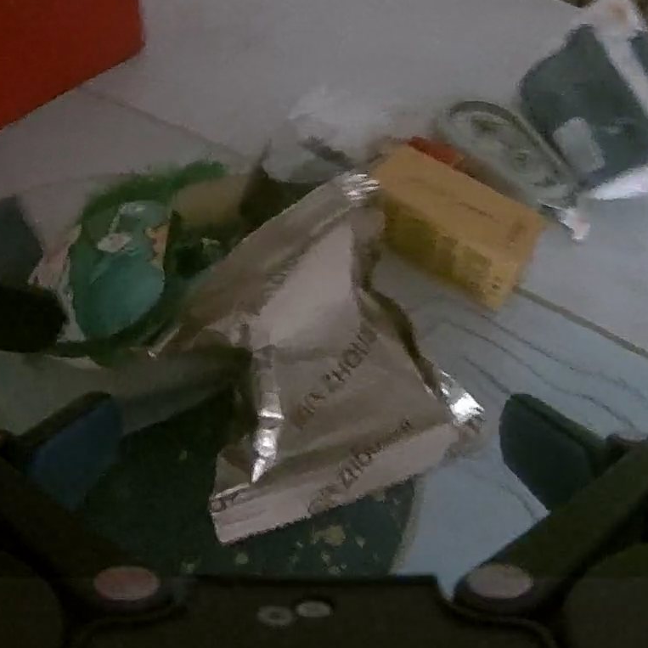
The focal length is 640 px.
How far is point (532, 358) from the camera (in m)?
0.225
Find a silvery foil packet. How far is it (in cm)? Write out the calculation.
Location: (350, 411)
Edge pixels: (242, 243), (360, 496)
Apparent size = sqrt((360 - 242)^2 + (496 - 243)^2) = 279 px
Actual size: about 8.7 cm
Depth = focal length * actual size / apparent size = 640 * 8.7 / 279 = 20.0 cm
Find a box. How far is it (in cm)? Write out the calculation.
Location: (448, 223)
Edge pixels: (424, 267), (471, 177)
Apparent size = sqrt((471 - 424)^2 + (267 - 177)^2) = 102 px
Actual size: about 3.9 cm
Depth = focal length * actual size / apparent size = 640 * 3.9 / 102 = 24.5 cm
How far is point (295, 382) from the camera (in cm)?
17.5
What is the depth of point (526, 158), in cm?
28.4
